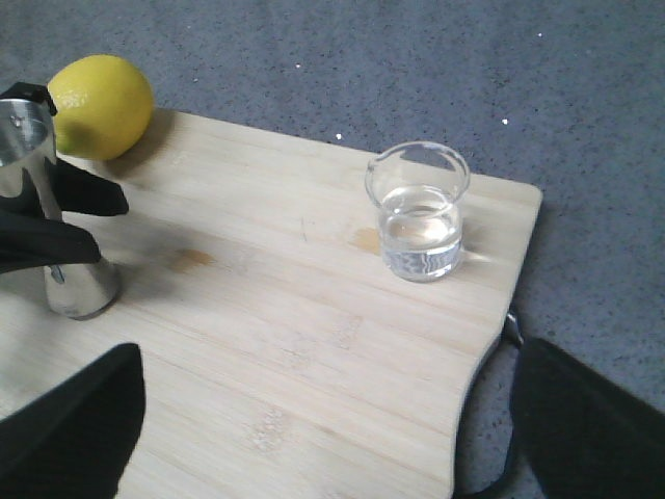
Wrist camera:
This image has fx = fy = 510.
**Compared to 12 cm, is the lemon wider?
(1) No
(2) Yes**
1

